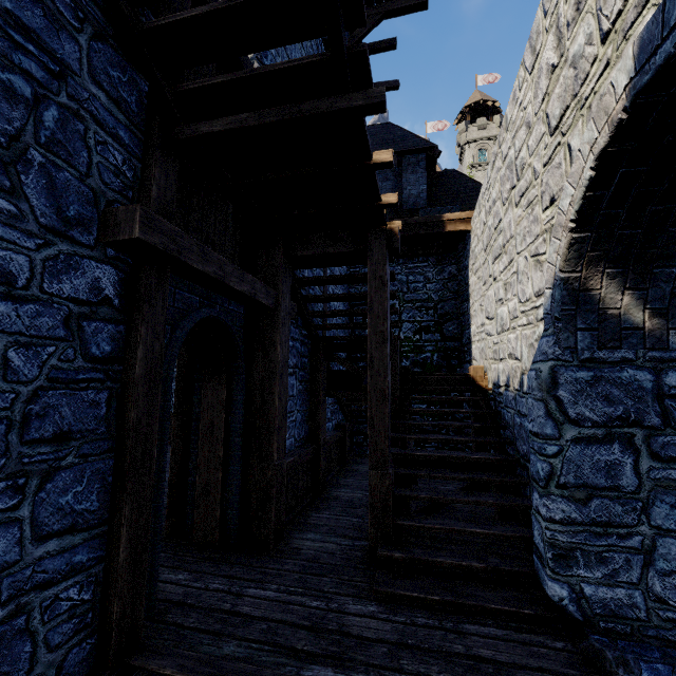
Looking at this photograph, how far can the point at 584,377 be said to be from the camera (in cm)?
296

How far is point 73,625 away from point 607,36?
522 centimetres

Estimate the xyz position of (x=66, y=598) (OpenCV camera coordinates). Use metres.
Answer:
(-1.69, 1.62, 2.10)

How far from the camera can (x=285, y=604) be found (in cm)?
310

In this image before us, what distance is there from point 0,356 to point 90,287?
0.68 m

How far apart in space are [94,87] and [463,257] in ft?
28.5

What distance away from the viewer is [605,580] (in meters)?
2.73

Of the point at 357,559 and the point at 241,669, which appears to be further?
the point at 357,559

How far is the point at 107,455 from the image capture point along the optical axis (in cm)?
240

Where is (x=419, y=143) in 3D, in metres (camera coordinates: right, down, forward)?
(3.56, -8.46, 14.68)

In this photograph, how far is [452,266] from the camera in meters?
9.70

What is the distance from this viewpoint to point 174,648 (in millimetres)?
2586

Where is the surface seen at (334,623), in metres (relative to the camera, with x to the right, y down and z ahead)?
(-0.03, 2.42, 2.86)

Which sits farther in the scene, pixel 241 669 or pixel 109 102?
pixel 109 102

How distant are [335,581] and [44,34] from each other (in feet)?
16.1

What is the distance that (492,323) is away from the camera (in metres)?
6.08

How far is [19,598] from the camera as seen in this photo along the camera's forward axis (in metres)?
1.86

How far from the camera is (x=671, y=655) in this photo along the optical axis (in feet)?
8.30

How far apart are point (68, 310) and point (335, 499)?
512 centimetres

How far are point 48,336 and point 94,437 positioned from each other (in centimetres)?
75

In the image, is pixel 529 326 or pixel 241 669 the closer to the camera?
pixel 241 669

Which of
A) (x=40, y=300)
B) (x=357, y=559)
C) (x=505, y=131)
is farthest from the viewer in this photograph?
(x=505, y=131)

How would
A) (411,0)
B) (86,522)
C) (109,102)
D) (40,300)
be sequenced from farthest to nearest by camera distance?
1. (411,0)
2. (109,102)
3. (86,522)
4. (40,300)
